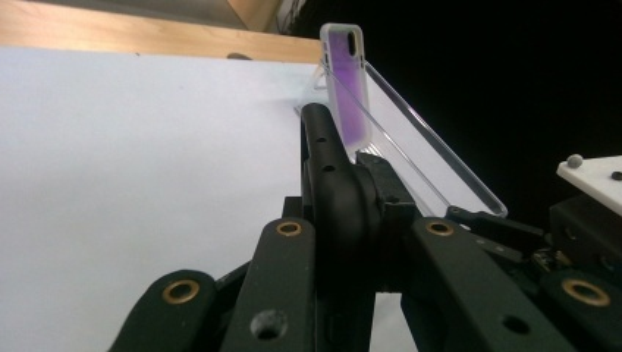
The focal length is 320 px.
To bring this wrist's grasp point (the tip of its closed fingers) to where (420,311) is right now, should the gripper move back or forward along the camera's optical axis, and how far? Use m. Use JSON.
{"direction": "back", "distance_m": 0.039}

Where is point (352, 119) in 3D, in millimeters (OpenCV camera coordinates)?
(49, -67, 378)

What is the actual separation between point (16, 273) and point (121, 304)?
55mm

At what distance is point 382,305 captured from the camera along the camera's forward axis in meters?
0.281

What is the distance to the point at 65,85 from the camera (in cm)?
26.0

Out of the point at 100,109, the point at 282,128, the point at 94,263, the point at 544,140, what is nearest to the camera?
the point at 94,263

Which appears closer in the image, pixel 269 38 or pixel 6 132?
pixel 6 132

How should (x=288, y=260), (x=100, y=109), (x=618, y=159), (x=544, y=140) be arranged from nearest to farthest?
1. (x=288, y=260)
2. (x=618, y=159)
3. (x=100, y=109)
4. (x=544, y=140)

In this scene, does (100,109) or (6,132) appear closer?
(6,132)

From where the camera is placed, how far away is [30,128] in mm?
225

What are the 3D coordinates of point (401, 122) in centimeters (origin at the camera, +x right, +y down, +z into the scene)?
(14.6, -8.7, 51.5)

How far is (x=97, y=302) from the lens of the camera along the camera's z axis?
18.2 cm

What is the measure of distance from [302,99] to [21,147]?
0.901 ft

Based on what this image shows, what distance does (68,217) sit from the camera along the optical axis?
7.96 inches

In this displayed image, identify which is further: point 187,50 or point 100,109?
point 187,50

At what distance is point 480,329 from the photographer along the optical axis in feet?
0.155

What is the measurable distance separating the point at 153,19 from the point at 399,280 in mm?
459

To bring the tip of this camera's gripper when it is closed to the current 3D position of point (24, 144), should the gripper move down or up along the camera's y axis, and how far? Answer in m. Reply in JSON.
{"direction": "up", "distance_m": 0.024}

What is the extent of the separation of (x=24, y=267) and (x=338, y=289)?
19.3 cm

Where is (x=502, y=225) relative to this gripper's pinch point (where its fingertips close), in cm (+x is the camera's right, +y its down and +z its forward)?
(10.4, 2.7, 7.7)

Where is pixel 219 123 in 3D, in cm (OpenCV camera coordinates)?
(-9.3, -5.3, 32.1)

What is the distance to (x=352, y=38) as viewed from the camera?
1.291ft

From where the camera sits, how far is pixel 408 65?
111.9cm

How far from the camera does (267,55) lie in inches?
19.68

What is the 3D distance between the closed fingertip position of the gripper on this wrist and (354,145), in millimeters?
297

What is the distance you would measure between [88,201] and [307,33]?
4.800ft
